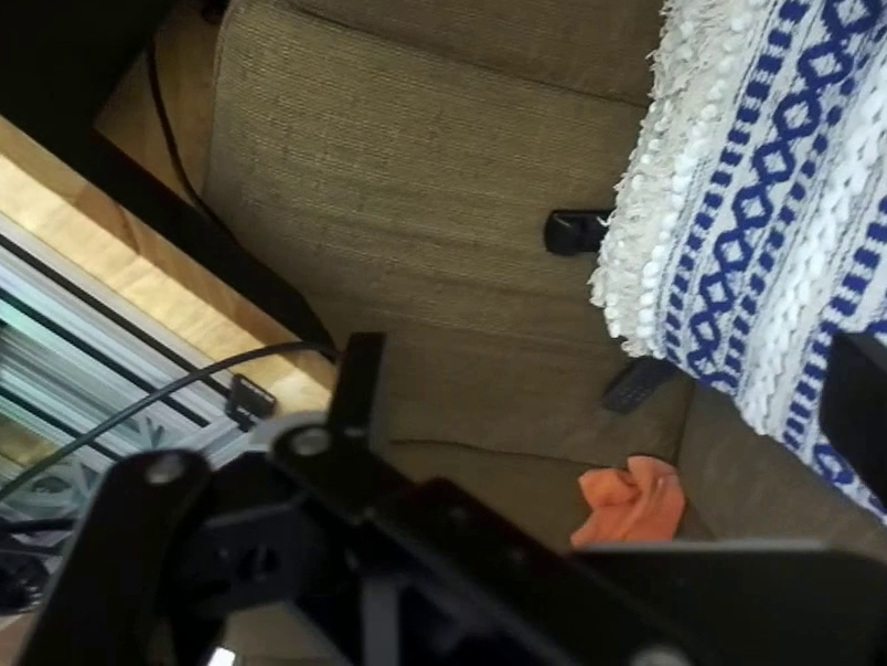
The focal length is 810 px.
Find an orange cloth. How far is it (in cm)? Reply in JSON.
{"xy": [636, 498], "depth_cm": 114.4}
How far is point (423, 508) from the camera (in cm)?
9.3
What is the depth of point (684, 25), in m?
0.679
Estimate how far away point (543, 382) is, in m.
1.011
